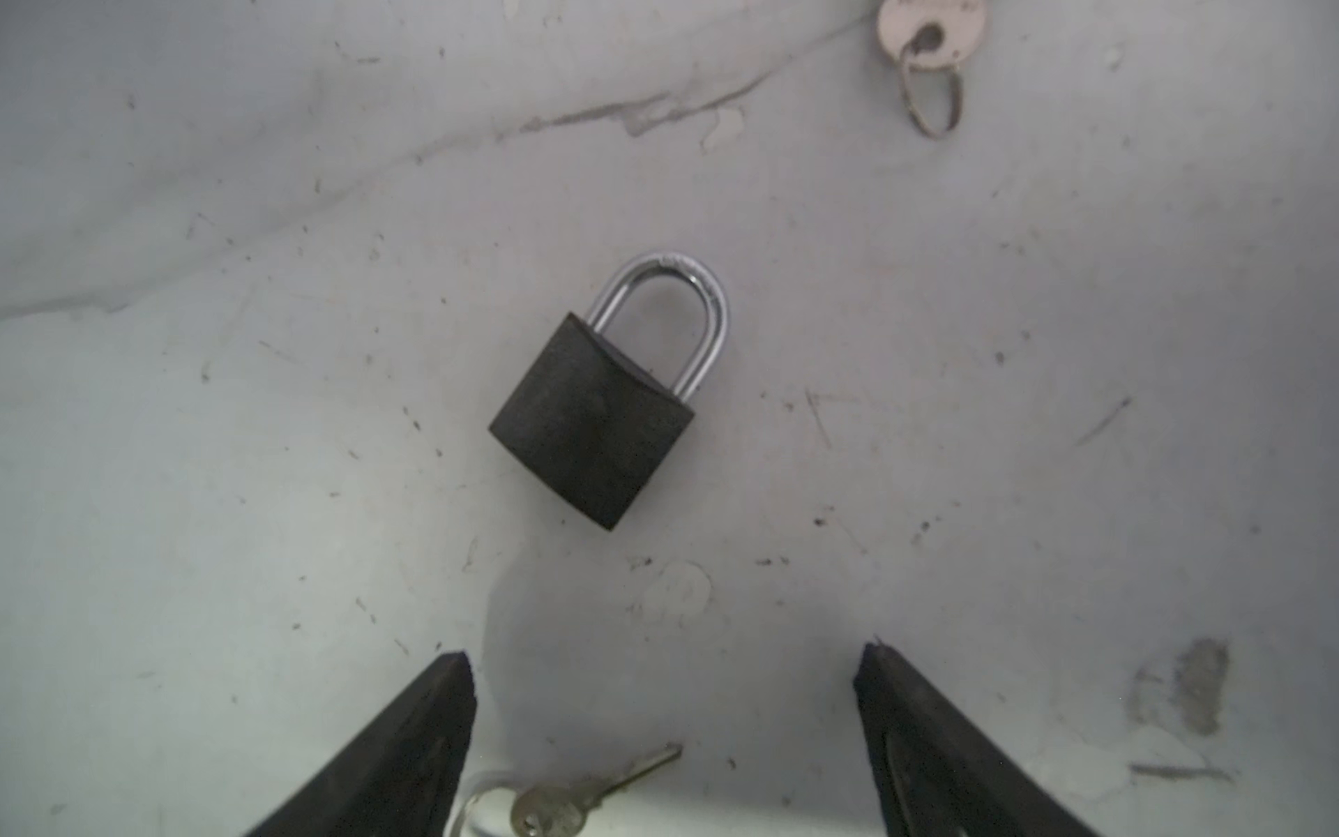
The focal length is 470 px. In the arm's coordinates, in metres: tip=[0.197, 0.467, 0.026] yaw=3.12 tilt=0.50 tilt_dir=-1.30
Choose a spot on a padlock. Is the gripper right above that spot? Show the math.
Padlock: pixel (588, 423)
Where the gripper would land: (662, 653)
Gap right in the image ≈ -0.012 m
Gap up in the image ≈ 0.047 m
Image right, in the arm's axes = (cos(yaw), sin(yaw)) = (cos(3.12), sin(3.12)) = (-1.000, 0.022)
Image up, in the arm's axes = (-sin(yaw), cos(yaw)) = (-0.022, -1.000)
Move = gap right · image right + gap up · image up = -0.012 · (-1.000, 0.022) + 0.047 · (-0.022, -1.000) = (0.011, -0.047) m
Target = tip + move = (0.197, 0.467) + (0.011, -0.047) = (0.208, 0.420) m
Distance to move = √(0.011² + (-0.047)²) = 0.048 m
Lined up (within 0.02 m)? 0.048 ≥ 0.02, so no
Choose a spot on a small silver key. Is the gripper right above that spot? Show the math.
Small silver key: pixel (551, 809)
Where the gripper would land: (662, 653)
Gap right in the image ≈ -0.024 m
Gap up in the image ≈ -0.034 m
Image right, in the arm's axes = (cos(yaw), sin(yaw)) = (cos(3.12), sin(3.12)) = (-1.000, 0.022)
Image up, in the arm's axes = (-sin(yaw), cos(yaw)) = (-0.022, -1.000)
Move = gap right · image right + gap up · image up = -0.024 · (-1.000, 0.022) + (-0.034) · (-0.022, -1.000) = (0.025, 0.033) m
Target = tip + move = (0.197, 0.467) + (0.025, 0.033) = (0.222, 0.500) m
Distance to move = √(0.025² + 0.033²) = 0.041 m
Lined up (within 0.02 m)? 0.041 ≥ 0.02, so no
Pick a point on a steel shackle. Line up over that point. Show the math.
Steel shackle: pixel (676, 266)
Where the gripper would land: (662, 653)
Gap right in the image ≈ 0.004 m
Gap up in the image ≈ 0.077 m
Image right, in the arm's axes = (cos(yaw), sin(yaw)) = (cos(3.12), sin(3.12)) = (-1.000, 0.022)
Image up, in the arm's axes = (-sin(yaw), cos(yaw)) = (-0.022, -1.000)
Move = gap right · image right + gap up · image up = 0.004 · (-1.000, 0.022) + 0.077 · (-0.022, -1.000) = (-0.006, -0.077) m
Target = tip + move = (0.197, 0.467) + (-0.006, -0.077) = (0.191, 0.390) m
Distance to move = √((-0.006)² + (-0.077)²) = 0.077 m
Lined up to begin with (within 0.02 m)? 0.077 ≥ 0.02, so no
